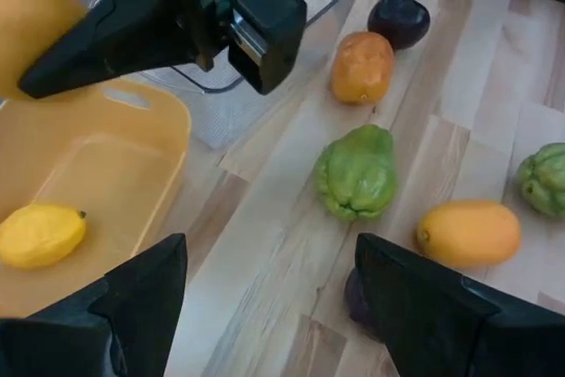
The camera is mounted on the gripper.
Which sideways nudge to the yellow fruit at column 39, row 235 is the risky one with the green squash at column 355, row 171 nearby, left or right from the camera's view?
Right.

Which direction, left or right, do you sweep the green squash to get it closer to the gripper, as the camera sees it?
Left.

Swinging the camera to the left, is the yellow fruit at column 39, row 235 lost from view later or earlier than the middle of the current shot?
Later.

Scanning the photo bottom row first and moving up, which gets encountered later, the yellow fruit at column 39, row 235 or the green squash?
The green squash.

